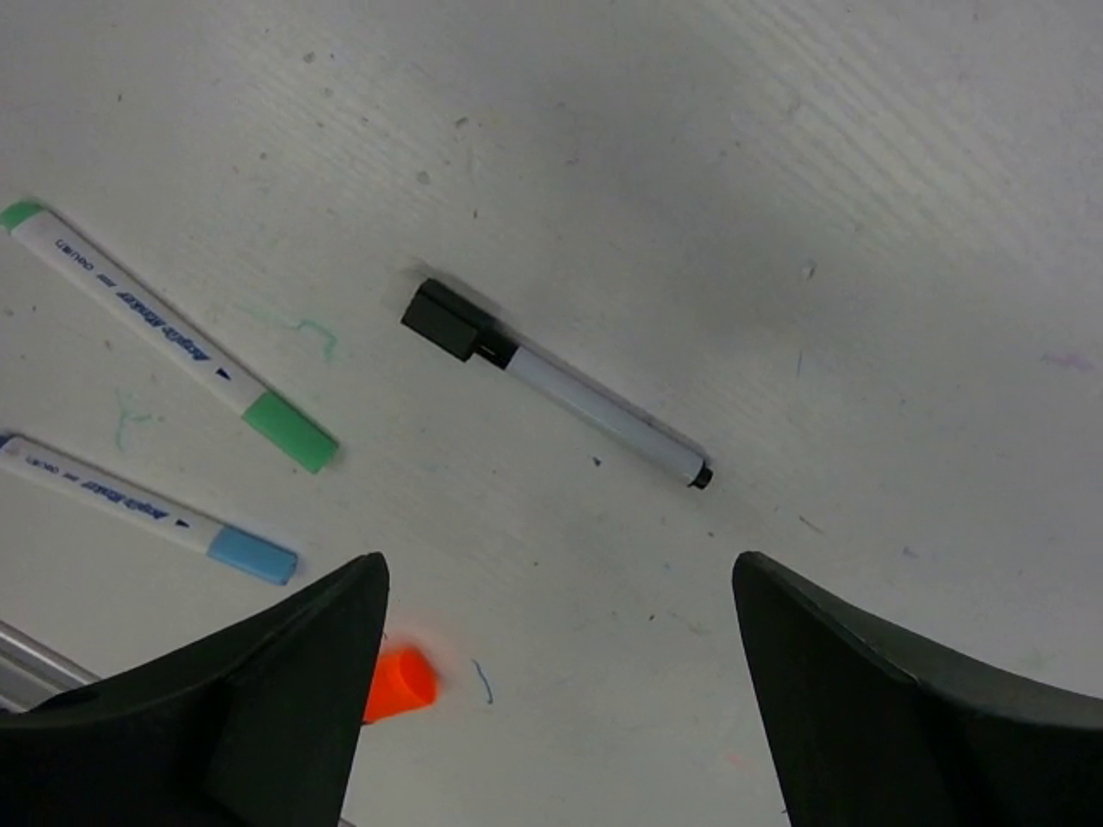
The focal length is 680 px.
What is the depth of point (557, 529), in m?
0.235
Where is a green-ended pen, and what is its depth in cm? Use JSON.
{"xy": [31, 224], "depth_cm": 20.6}
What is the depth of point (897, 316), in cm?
18.4
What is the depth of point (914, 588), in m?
0.222
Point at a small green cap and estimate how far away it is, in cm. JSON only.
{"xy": [269, 414], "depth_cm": 22.3}
